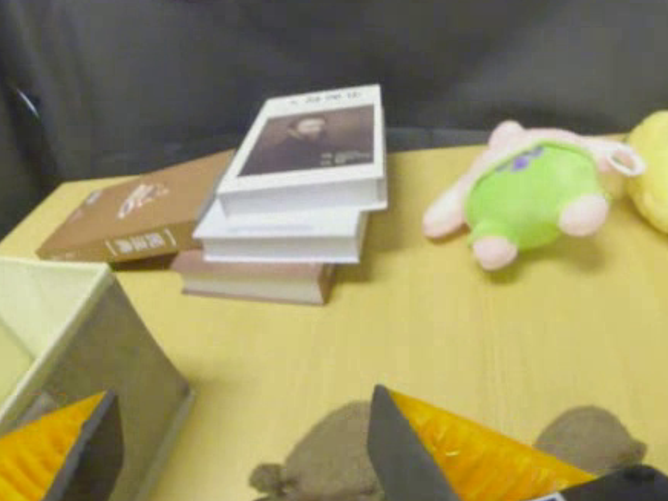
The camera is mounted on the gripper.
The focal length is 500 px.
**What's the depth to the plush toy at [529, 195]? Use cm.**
The plush toy at [529, 195] sits about 43.4 cm away.

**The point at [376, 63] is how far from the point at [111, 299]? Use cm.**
Straight line: 66.0 cm.

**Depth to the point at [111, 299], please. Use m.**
Estimated at 0.312 m.

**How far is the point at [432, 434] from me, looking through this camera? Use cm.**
Maybe 12.2 cm.

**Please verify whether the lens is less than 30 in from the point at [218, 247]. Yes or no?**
Yes

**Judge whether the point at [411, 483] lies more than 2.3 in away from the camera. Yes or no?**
Yes

